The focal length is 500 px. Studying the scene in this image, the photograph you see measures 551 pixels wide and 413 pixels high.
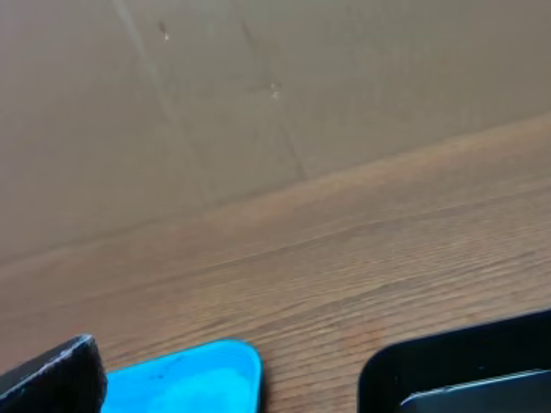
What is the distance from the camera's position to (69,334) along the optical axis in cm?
55.7

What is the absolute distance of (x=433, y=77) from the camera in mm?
568

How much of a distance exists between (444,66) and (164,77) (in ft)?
1.149

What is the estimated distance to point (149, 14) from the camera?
0.613 meters

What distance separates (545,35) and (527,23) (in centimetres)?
2.6

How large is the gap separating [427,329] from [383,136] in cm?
32.5

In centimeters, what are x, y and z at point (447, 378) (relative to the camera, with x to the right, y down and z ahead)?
(10.2, 10.1, 28.6)

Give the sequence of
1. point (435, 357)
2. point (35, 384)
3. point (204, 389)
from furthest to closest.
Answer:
point (204, 389)
point (435, 357)
point (35, 384)

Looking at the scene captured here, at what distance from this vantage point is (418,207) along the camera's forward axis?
1.610 feet

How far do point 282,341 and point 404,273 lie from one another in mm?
115

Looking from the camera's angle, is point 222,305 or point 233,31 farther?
point 233,31

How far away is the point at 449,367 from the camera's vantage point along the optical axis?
0.283 metres

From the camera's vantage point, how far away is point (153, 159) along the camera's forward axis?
70.7 centimetres

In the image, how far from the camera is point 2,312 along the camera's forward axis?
0.681 m

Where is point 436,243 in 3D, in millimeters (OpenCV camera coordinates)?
(143, 33, 425)

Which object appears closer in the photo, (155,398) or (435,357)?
(435,357)

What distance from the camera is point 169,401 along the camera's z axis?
15.43 inches

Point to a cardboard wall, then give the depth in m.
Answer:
(311,46), 0.586 m
